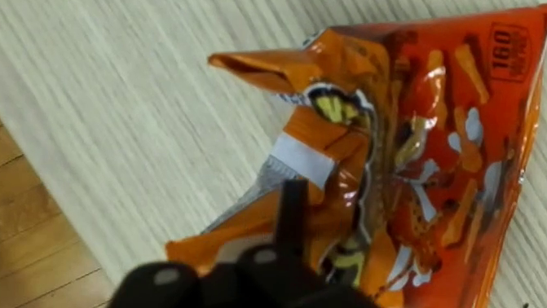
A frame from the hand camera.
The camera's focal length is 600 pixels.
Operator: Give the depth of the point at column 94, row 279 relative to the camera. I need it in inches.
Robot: Roughly 42.3 inches.
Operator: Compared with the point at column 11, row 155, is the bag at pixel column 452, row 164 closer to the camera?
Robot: Yes.
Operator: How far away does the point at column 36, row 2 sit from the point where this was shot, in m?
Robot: Roughly 0.236 metres.
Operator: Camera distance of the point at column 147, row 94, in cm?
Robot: Roughly 23.3 centimetres.
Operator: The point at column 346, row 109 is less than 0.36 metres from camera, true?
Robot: Yes.
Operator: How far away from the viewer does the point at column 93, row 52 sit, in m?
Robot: Roughly 0.235 metres.
